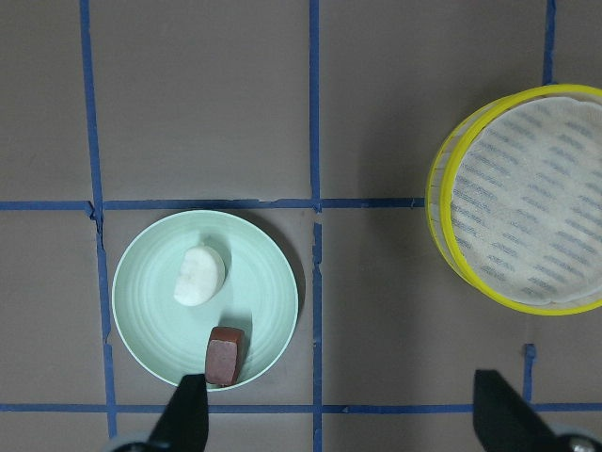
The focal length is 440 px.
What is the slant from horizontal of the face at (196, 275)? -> 11 degrees
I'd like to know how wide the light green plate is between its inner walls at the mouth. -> 19 centimetres
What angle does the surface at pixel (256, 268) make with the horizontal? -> 5 degrees
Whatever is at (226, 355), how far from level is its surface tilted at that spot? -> 3 degrees
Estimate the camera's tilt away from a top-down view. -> 7 degrees
